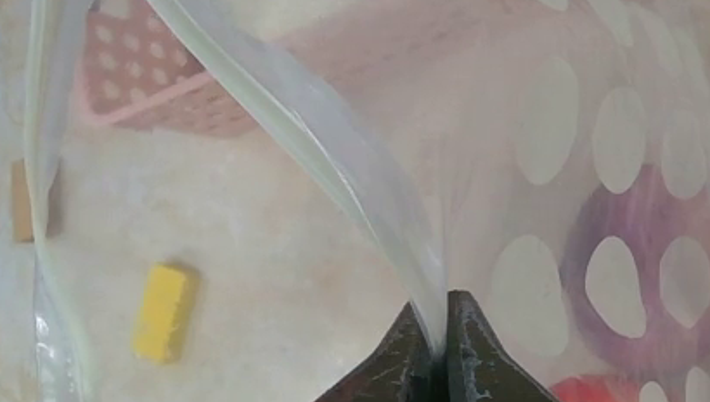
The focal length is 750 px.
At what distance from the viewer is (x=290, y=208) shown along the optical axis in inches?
15.70

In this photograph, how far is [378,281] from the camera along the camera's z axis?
1.207 ft

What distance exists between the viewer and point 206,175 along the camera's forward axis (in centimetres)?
43.0

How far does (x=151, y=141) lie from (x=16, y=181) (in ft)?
0.345

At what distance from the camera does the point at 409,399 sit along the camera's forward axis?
0.301ft

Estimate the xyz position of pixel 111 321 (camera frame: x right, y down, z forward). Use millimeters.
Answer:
(-137, 69, 453)

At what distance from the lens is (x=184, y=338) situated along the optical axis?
1.390 feet

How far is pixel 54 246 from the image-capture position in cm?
48.1

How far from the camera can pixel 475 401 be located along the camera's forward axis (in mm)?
89

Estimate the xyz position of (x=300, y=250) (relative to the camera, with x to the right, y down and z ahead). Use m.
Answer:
(-0.026, 0.025, 0.392)

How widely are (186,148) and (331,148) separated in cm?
33.8

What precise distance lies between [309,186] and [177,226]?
0.291 ft

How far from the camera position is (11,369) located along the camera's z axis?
49.1 centimetres

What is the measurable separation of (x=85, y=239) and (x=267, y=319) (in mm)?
141

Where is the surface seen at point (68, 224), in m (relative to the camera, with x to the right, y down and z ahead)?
(-0.170, 0.014, 0.479)

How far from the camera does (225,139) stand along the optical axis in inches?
16.51

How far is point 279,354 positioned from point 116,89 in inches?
6.10
